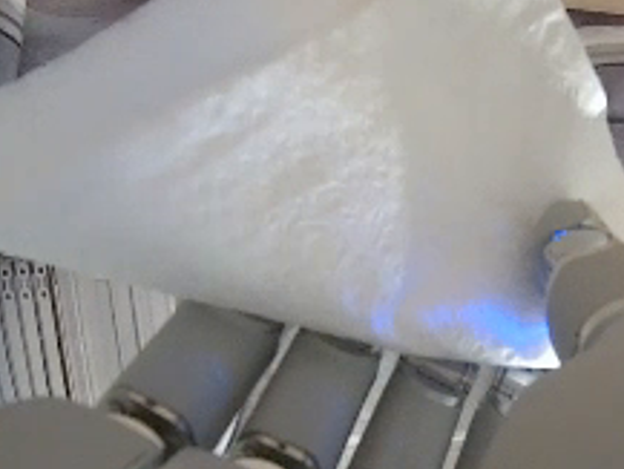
point (93, 338) depth from viewpoint:
25 inches.
sensor-to-point (64, 329) distance:
25 inches.
point (4, 30) → point (93, 338) length:
9 inches.
distance from camera to point (35, 303):
25 inches.
point (4, 30) distance to camera:
25 inches.
